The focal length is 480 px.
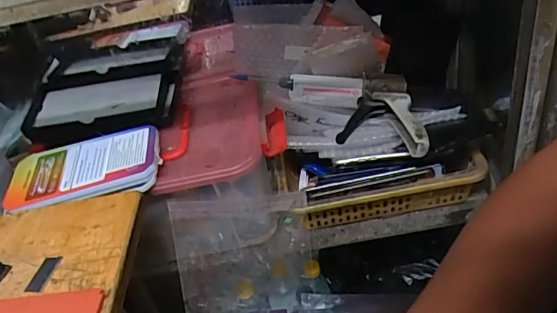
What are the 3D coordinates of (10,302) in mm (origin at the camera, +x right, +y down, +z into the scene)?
(-225, 122, 400)

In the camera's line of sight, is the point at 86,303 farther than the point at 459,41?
No

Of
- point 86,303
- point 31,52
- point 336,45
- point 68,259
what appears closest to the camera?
point 86,303

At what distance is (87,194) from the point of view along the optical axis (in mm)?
512

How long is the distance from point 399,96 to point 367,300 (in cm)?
32.6

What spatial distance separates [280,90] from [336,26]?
10.9 centimetres

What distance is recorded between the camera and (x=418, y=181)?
575mm

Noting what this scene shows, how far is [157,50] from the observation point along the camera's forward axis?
67.0 centimetres

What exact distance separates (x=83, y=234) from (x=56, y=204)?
69mm

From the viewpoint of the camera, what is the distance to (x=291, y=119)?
657mm

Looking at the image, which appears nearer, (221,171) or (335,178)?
(221,171)

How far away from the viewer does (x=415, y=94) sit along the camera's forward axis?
2.122 ft

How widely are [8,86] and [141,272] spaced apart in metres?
0.478

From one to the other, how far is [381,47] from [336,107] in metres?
0.097

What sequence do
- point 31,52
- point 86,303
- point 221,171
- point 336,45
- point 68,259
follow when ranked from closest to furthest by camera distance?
point 86,303
point 68,259
point 221,171
point 336,45
point 31,52

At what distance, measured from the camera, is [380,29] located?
24.97 inches

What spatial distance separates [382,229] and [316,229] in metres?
0.084

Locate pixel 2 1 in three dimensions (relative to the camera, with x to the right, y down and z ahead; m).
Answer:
(-0.210, -0.117, 0.363)

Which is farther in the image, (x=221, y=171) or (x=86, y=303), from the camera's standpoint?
(x=221, y=171)

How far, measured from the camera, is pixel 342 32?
1.949 feet

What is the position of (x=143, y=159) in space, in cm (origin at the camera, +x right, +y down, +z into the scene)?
(-15.1, 0.3, 53.5)

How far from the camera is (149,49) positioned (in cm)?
68.6

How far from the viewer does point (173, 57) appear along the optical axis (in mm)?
639
